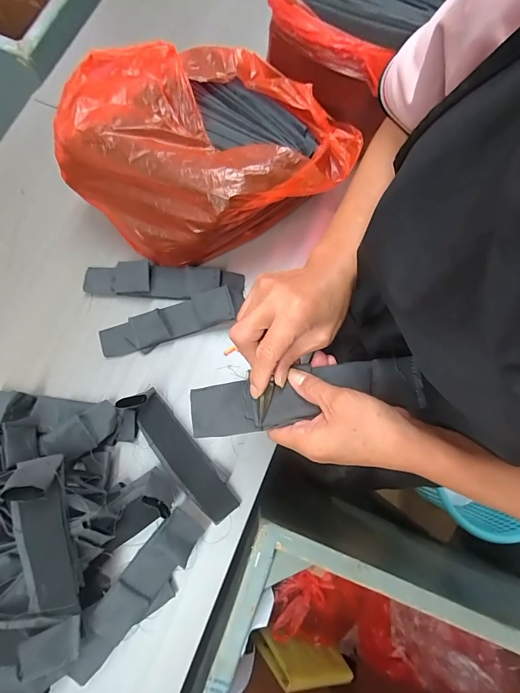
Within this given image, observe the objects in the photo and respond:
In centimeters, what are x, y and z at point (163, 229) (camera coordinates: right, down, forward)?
(-12.2, -14.9, 43.4)

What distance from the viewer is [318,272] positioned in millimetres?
279

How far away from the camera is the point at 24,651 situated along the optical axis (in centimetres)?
32.7

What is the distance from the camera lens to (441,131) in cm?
18.4

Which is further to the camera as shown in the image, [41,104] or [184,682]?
[41,104]

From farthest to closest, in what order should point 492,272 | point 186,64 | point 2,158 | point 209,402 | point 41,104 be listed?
point 41,104 > point 2,158 > point 186,64 > point 209,402 > point 492,272

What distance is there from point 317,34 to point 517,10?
306 mm

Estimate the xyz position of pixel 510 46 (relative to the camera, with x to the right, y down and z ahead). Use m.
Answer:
(0.111, -0.133, 0.152)

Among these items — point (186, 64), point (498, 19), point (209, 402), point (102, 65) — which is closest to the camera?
point (498, 19)

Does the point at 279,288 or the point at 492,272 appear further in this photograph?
the point at 279,288

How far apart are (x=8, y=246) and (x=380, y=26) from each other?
1.938 feet

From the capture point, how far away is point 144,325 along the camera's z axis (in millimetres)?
481

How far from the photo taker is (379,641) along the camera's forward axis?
42.94 inches

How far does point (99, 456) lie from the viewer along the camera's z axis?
1.436 feet

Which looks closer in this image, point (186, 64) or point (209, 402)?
point (209, 402)

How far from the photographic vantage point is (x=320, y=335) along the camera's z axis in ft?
0.872

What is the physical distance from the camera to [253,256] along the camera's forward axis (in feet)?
1.733

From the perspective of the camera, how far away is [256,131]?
0.432m

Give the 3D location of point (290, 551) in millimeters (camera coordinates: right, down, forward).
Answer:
(40, 266, 445)

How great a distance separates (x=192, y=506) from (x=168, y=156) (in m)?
0.433

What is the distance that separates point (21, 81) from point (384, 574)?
1.649 metres

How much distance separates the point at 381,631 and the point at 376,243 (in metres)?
1.368

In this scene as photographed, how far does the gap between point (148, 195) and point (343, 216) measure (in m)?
0.237
